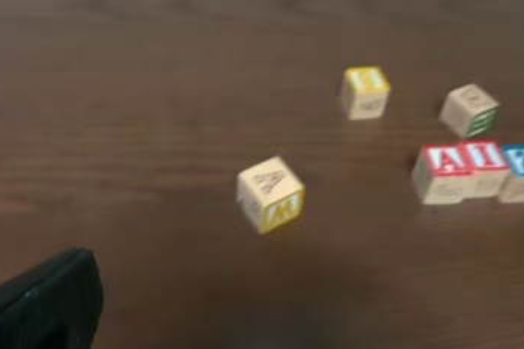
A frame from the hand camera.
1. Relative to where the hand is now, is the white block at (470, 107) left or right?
right
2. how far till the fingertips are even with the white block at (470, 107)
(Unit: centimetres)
28
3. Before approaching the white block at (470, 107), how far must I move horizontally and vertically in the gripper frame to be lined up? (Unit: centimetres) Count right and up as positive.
[12, -10]
